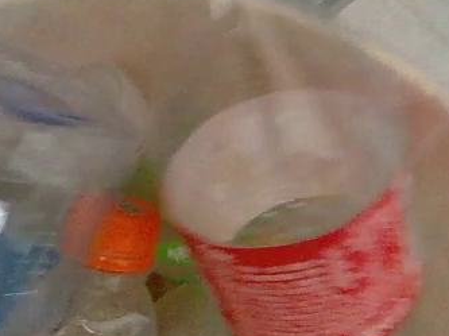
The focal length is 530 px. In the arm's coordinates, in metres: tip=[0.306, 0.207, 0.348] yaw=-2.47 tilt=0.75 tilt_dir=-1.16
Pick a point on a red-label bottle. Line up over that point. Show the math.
Red-label bottle: pixel (298, 250)
Spot straight below the gripper: (102, 272)
Offset right in the image ≈ 0.026 m
Offset up in the image ≈ 0.011 m
Image right, in the arm's axes = (cos(yaw), sin(yaw)) = (cos(-2.47), sin(-2.47)) = (-0.783, -0.622)
Image up, in the arm's axes = (-sin(yaw), cos(yaw)) = (0.622, -0.783)
Move = offset right × image right + offset up × image up = 0.026 × (-0.783, -0.622) + 0.011 × (0.622, -0.783) = (-0.014, -0.025) m
Target = tip + move = (0.306, 0.207) + (-0.014, -0.025) = (0.292, 0.182) m
Length of the move = √((-0.014)² + (-0.025)²) = 0.029 m
Lined up to begin with (within 0.02 m)? 0.029 ≥ 0.02, so no
